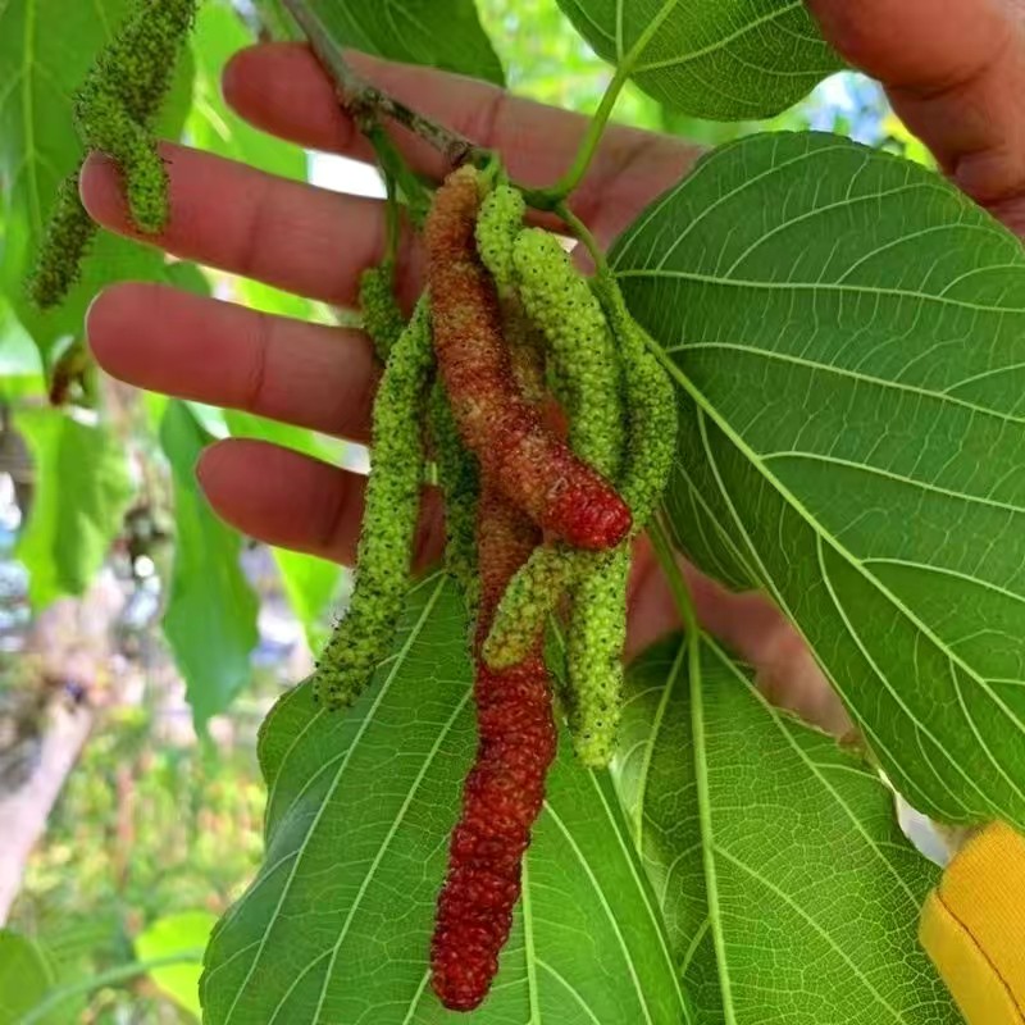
[request] What's the 3D distance the spot at pixel (x=842, y=825) to the unripe green mulberry located at (x=596, y=569)? (in mm) Just the number.
[reply] 93
[request] Is the camera more than 220 mm away from the hanging fruit cluster located at (x=506, y=519)? Yes or no?
[reply] Yes
[request] Please report the distance between the lens and the green leaf located at (x=204, y=581). (in mm) Just the number.
[reply] 554
[request] Guess how far the unripe green mulberry located at (x=596, y=569) is from the lens. (in mm) Just the number.
[reply] 292
[request] Give an estimate of the distance between the green leaf located at (x=204, y=581) and the long red mulberry located at (x=492, y=783). (in mm) Just the number.
[reply] 297
